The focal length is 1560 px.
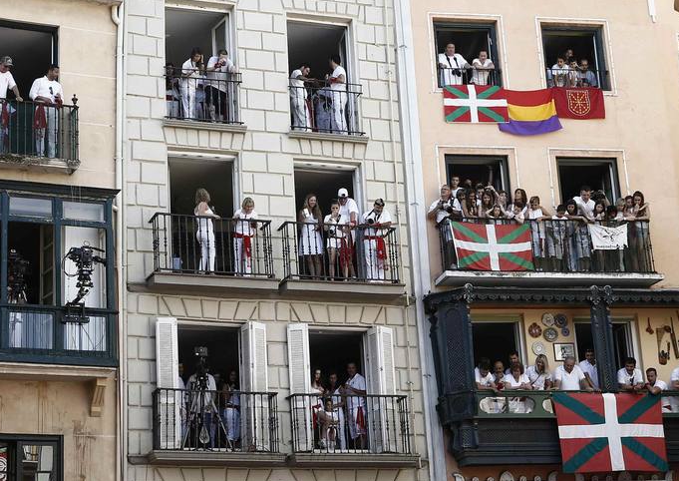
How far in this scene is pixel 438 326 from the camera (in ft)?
94.0

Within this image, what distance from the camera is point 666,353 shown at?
30.1 meters

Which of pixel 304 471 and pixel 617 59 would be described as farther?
pixel 617 59

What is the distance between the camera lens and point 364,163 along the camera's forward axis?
2980 cm

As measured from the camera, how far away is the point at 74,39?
1105 inches

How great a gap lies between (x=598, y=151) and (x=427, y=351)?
5748 mm

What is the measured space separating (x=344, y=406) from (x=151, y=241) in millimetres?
4510

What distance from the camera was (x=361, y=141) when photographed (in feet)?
97.8

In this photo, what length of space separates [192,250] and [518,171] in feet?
22.6

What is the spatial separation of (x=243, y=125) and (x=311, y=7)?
10.6ft

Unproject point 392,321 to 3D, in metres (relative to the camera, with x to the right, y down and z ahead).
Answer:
(0.97, 1.49, 28.75)

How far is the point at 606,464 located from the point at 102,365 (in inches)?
362

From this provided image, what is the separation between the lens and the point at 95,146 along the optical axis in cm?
2755

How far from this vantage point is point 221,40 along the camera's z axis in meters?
30.3

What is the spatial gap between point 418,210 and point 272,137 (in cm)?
311

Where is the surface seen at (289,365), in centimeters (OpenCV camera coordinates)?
(-89, 223, 2772)

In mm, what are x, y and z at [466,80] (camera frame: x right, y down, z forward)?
(2523, -3196, 31182)

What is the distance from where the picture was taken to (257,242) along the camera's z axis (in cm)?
2816

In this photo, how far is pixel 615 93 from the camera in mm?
31627
